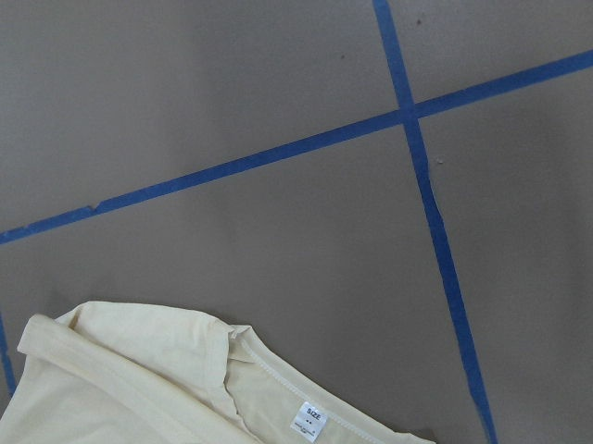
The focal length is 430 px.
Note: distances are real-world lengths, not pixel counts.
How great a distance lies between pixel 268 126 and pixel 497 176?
16.0 cm

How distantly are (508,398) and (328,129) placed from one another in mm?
215

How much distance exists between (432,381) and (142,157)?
0.273 meters

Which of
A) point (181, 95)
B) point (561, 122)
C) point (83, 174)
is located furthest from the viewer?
point (83, 174)

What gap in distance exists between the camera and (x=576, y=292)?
0.266 meters

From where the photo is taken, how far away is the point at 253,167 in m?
0.319

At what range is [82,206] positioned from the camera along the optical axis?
0.358 m

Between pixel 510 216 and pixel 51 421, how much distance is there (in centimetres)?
39.2

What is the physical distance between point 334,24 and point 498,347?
0.245 m

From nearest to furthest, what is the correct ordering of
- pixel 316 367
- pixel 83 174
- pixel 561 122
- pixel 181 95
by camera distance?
pixel 561 122, pixel 316 367, pixel 181 95, pixel 83 174

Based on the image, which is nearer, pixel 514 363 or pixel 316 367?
pixel 514 363

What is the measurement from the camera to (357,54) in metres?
0.297

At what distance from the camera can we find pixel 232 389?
1.079 feet

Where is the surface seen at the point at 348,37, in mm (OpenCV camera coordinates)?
(36, -128, 298)

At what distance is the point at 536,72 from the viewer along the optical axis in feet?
0.878

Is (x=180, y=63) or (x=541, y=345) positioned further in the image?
(x=180, y=63)

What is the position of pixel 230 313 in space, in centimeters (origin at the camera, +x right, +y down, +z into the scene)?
(-5.2, 7.1, 32.8)

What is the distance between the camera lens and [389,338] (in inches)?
11.68

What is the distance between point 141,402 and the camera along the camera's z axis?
346mm

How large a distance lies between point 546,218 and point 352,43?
17.2 cm

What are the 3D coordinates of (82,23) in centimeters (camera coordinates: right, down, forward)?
(-17.7, -16.3, 35.3)

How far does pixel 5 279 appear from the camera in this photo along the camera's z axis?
38.5 centimetres

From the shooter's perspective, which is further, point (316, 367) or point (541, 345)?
point (316, 367)
